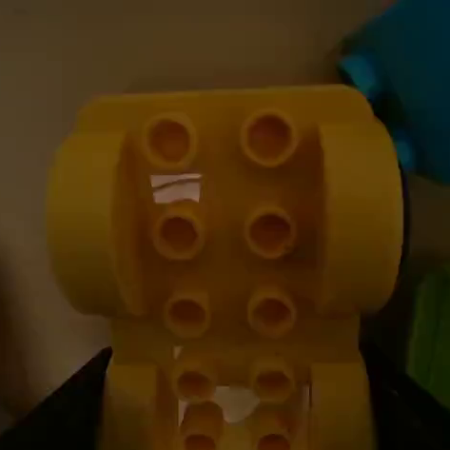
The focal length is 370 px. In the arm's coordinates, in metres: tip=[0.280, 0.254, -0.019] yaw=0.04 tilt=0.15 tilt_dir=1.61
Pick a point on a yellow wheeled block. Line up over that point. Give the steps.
Yellow wheeled block: at (225, 223)
Where the gripper would land: (239, 366)
Error right in the image ≈ -0.002 m
Error up in the image ≈ 0.044 m
Image right, in the arm's axes = (cos(yaw), sin(yaw)) = (cos(0.04), sin(0.04)) = (0.999, 0.040)
Image up, in the arm's axes = (-sin(yaw), cos(yaw)) = (-0.040, 0.999)
Move = error right × image right + error up × image up = -0.002 × (0.999, 0.040) + 0.044 × (-0.040, 0.999) = (-0.004, 0.044) m
New position = tip + move = (0.280, 0.254) + (-0.004, 0.044) = (0.276, 0.298) m
Distance to move = √((-0.004)² + 0.044²) = 0.044 m
Already lined up (within 0.02 m)? 0.044 ≥ 0.02, so no
